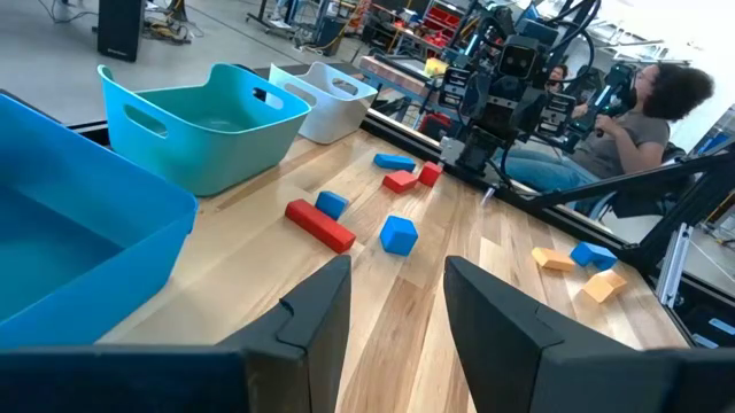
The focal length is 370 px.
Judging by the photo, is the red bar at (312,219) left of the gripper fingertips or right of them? Left.
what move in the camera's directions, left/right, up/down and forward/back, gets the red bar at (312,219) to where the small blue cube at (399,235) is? Right by 8.9 cm / down by 1.8 cm / forward by 2.2 cm.
